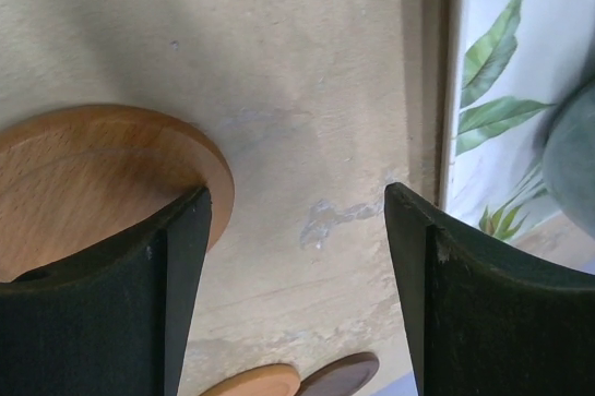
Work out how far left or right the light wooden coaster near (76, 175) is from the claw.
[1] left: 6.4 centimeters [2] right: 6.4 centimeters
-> 1
